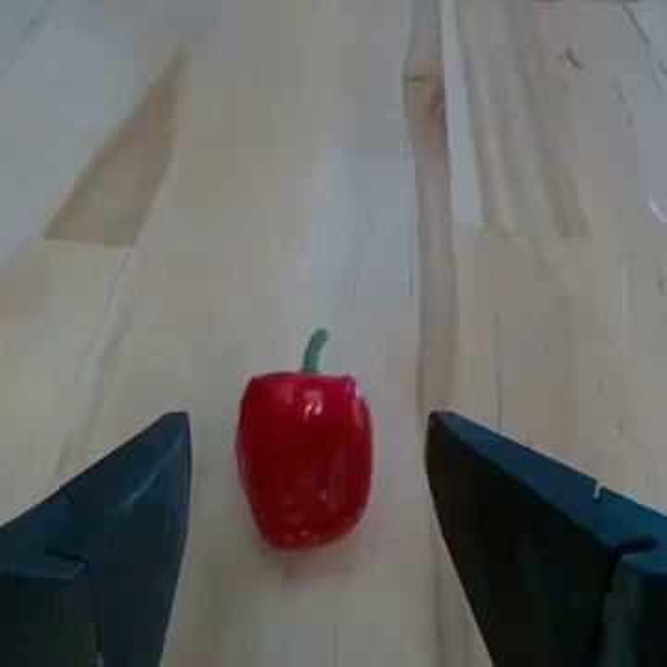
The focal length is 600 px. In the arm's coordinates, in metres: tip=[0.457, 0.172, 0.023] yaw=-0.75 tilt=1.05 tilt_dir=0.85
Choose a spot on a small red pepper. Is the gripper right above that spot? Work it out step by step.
Small red pepper: pixel (306, 456)
Where the gripper would land: (319, 463)
Error right in the image ≈ -0.002 m
Error up in the image ≈ 0.001 m
Image right, in the arm's axes = (cos(yaw), sin(yaw)) = (cos(-0.75), sin(-0.75)) = (0.732, -0.682)
Image up, in the arm's axes = (-sin(yaw), cos(yaw)) = (0.682, 0.732)
Move = error right × image right + error up × image up = -0.002 × (0.732, -0.682) + 0.001 × (0.682, 0.732) = (-0.001, 0.002) m
New position = tip + move = (0.457, 0.172) + (-0.001, 0.002) = (0.456, 0.174) m
Distance to move = √((-0.001)² + 0.002²) = 0.002 m
Lined up (within 0.02 m)? 0.002 < 0.02, so yes
